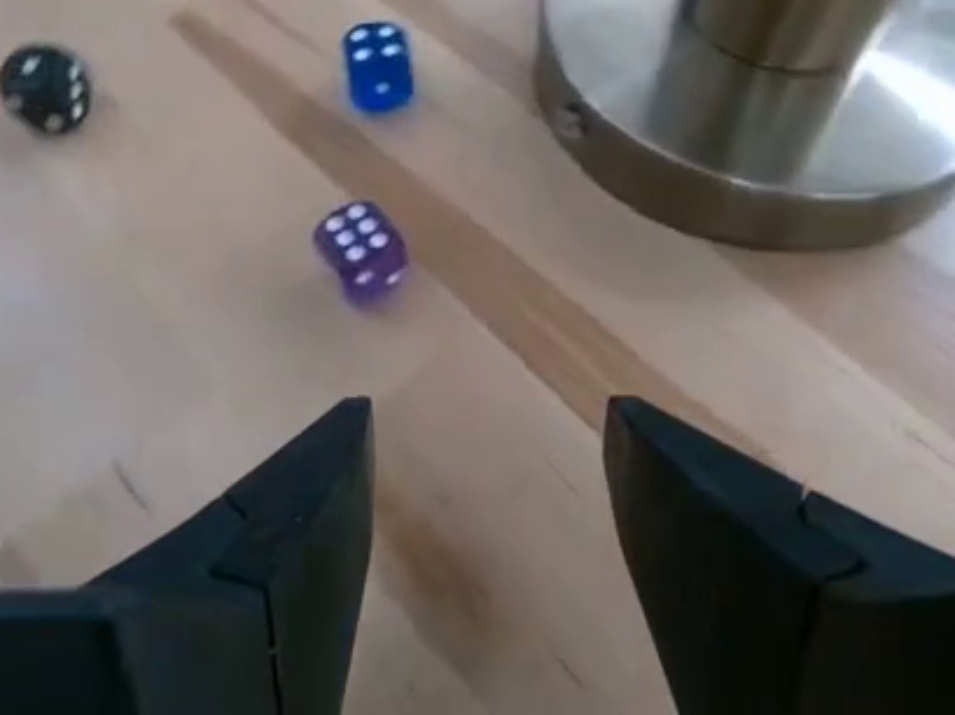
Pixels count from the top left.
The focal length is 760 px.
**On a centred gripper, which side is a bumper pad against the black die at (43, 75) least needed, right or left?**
right

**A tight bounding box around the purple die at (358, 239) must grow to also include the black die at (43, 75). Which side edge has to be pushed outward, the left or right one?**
left

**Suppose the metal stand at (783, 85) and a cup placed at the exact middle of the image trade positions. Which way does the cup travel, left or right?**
right

